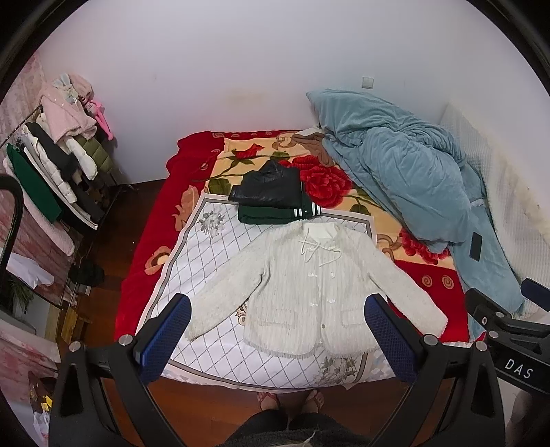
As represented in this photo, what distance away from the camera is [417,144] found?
80.5 cm

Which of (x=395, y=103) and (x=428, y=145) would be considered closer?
(x=428, y=145)

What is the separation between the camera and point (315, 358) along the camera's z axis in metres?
0.61

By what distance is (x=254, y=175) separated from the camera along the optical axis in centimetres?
95.1

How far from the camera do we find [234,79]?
1093 millimetres

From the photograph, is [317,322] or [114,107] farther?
[114,107]

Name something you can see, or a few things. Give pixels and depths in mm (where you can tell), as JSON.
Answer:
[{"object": "crumpled blue duvet", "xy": [406, 179], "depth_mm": 783}, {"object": "loaded clothes rack", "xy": [55, 172]}, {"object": "white diamond-pattern sheet", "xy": [220, 254], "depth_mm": 870}, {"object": "cream knitted cardigan", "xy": [309, 285], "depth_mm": 769}, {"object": "black phone", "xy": [476, 241]}]

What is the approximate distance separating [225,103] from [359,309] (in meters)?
1.46

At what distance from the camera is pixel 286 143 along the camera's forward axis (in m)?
1.31

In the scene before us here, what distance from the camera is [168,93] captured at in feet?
3.67

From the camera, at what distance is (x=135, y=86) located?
39.90 inches

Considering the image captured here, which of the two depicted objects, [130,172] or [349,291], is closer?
[349,291]

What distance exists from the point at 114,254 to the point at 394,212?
2111 millimetres

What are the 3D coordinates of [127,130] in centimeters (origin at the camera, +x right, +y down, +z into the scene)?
(-128.4, -89.3, 133.0)

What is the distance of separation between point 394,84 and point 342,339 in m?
1.56

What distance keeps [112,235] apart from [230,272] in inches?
62.36

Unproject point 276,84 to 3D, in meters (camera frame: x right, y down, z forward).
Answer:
(0.015, -0.975, 1.119)

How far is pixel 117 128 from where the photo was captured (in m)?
1.28
